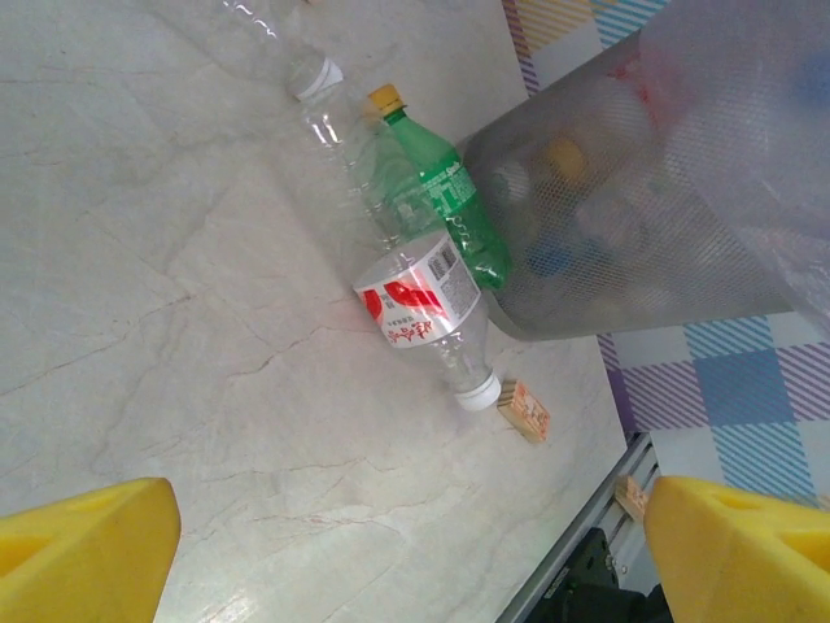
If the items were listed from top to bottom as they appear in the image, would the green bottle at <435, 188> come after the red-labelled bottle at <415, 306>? no
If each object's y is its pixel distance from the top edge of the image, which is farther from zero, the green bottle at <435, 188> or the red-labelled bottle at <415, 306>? the red-labelled bottle
